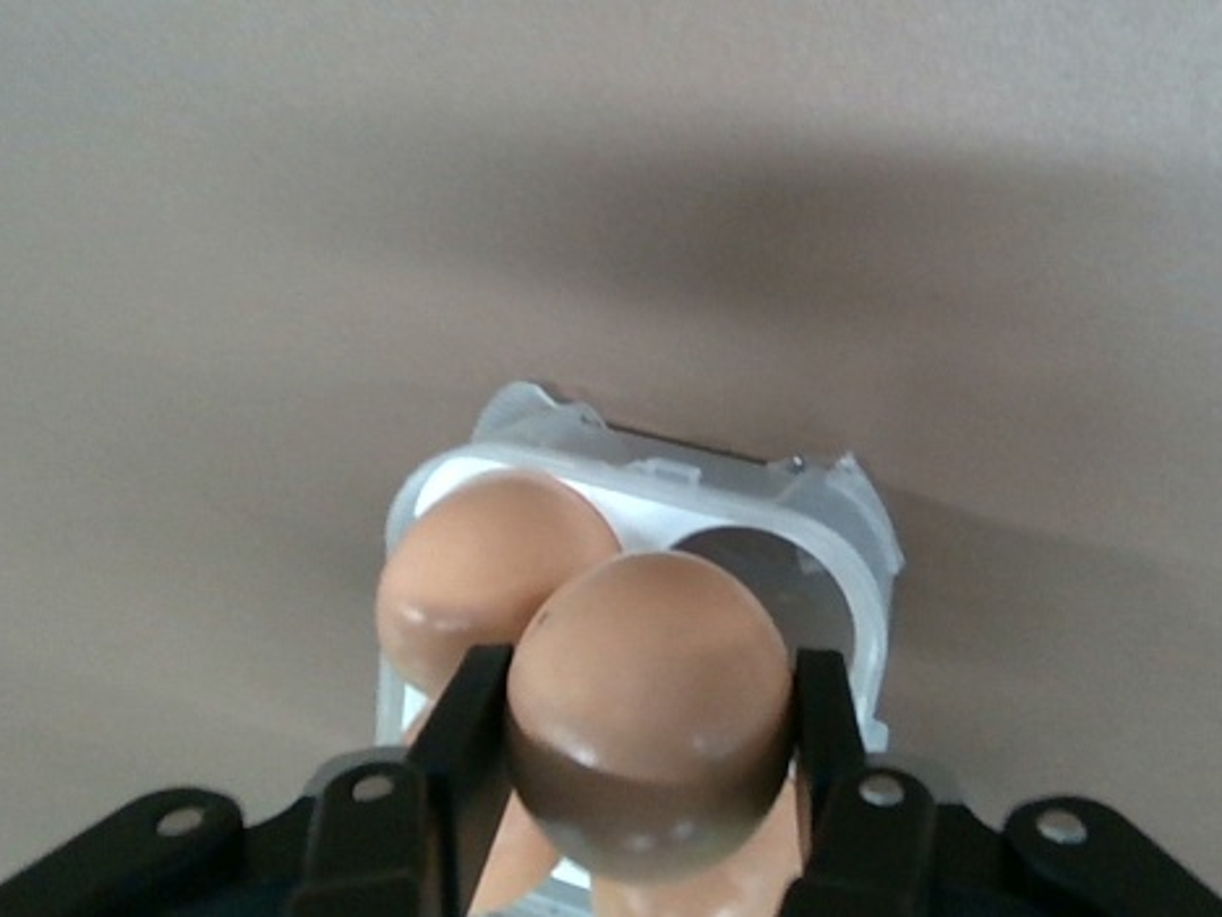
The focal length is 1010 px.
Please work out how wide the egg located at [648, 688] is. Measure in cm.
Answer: Roughly 3.7 cm
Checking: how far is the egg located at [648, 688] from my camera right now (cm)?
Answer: Roughly 13.1 cm
